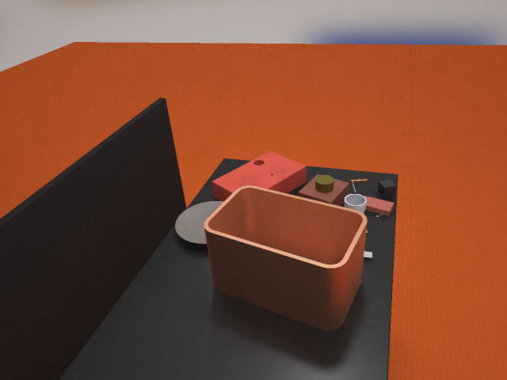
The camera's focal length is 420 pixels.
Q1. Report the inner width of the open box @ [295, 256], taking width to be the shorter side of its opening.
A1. 151 mm

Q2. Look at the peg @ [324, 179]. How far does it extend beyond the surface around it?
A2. 24 mm

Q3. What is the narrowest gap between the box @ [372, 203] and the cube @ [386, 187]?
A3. 29 mm

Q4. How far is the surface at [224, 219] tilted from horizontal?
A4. 90 degrees

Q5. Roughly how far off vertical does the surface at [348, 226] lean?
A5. 0 degrees

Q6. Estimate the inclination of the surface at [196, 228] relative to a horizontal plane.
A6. 1 degree

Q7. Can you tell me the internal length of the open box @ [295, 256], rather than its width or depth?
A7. 256 mm

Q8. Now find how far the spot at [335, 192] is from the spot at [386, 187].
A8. 137 mm

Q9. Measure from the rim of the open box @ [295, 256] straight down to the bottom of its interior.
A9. 142 mm

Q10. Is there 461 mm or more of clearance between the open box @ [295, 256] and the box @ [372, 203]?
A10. no

